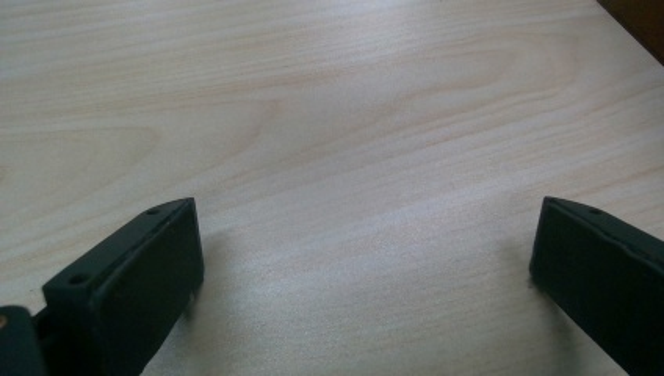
pixel (304, 140) depth from viewpoint (centimeters) ... 12.0
pixel (140, 86) vs pixel (241, 254) nearer ... pixel (241, 254)
d(pixel (321, 112), pixel (140, 86)) (centimeters) ... 7.2
depth of pixel (310, 298) (centimeters) ... 9.7
pixel (321, 112) depth (from camera) (centimeters) ... 12.6
pixel (174, 193) depth (centimeters) ... 11.2
